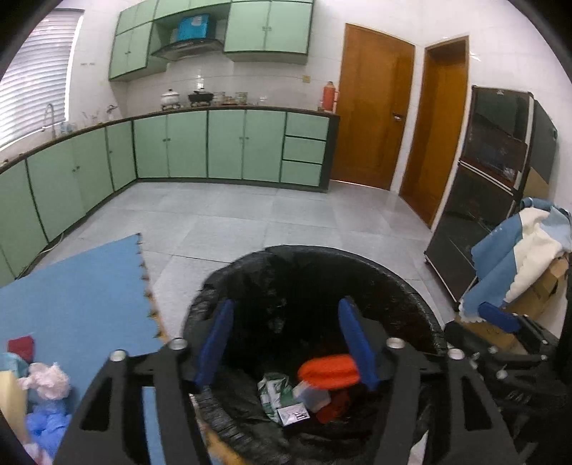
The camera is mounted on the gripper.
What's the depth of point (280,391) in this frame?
14.1 in.

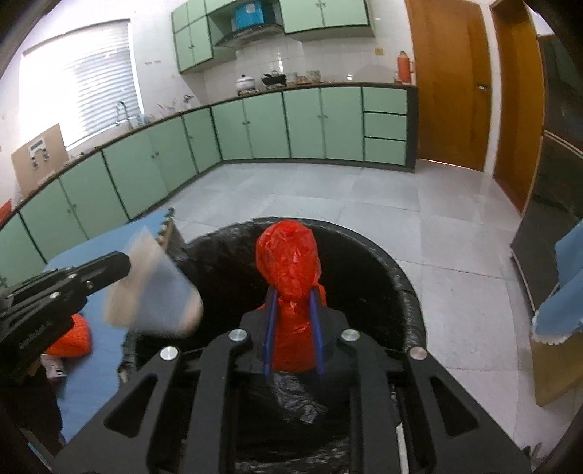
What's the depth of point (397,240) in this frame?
40.3 in.

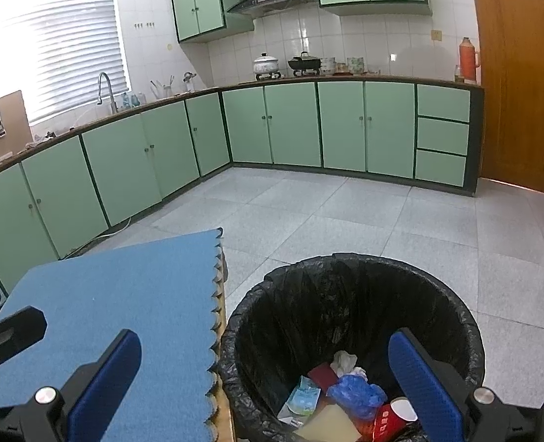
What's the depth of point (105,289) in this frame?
19.9 in.

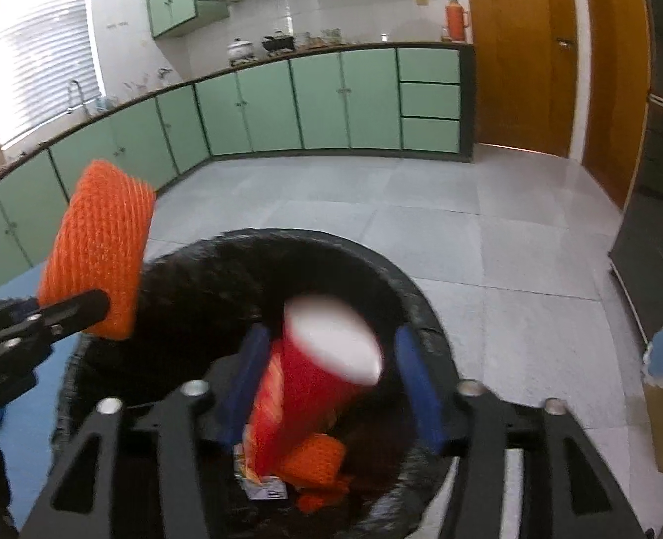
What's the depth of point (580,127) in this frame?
58.2 in.

